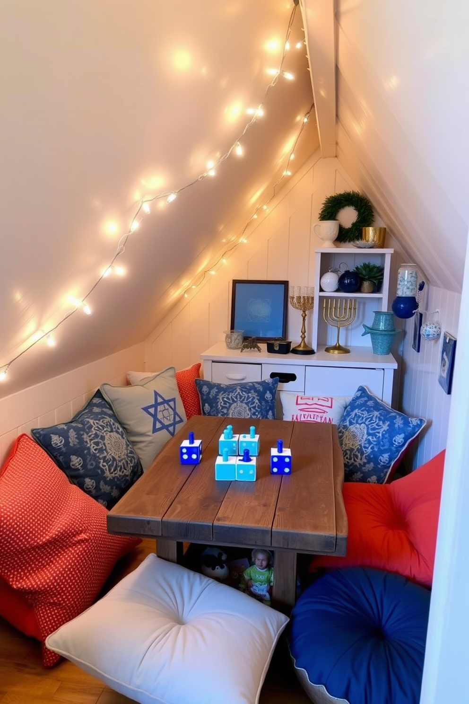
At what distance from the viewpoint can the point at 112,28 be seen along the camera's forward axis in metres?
0.94

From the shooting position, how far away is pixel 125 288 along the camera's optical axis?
2080mm

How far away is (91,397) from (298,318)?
1.45 meters

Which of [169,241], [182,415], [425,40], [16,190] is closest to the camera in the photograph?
[425,40]

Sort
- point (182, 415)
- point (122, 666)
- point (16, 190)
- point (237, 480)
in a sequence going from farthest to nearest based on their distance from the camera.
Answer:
1. point (182, 415)
2. point (237, 480)
3. point (122, 666)
4. point (16, 190)

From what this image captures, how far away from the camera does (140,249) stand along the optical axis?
1.87m

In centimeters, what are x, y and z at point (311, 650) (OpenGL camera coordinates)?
(22, -83, -127)

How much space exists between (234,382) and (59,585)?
58.0 inches

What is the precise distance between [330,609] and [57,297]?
4.43 ft

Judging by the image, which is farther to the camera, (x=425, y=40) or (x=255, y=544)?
(x=255, y=544)

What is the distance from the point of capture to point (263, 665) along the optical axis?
4.09 ft

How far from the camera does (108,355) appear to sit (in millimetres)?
2721

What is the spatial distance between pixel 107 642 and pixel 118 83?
4.71ft

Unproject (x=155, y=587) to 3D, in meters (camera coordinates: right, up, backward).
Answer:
(-0.25, -0.76, -1.47)

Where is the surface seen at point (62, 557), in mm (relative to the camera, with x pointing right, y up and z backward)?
(-597, -712, -1585)

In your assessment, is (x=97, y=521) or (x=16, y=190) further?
(x=97, y=521)

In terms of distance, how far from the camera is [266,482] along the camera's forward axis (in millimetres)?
1535

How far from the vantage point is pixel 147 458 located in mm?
2373

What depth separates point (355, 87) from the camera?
1.55 metres

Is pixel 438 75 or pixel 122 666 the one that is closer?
pixel 438 75

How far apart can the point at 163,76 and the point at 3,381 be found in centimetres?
120

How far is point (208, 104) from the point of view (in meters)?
1.46

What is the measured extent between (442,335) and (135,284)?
1.40m
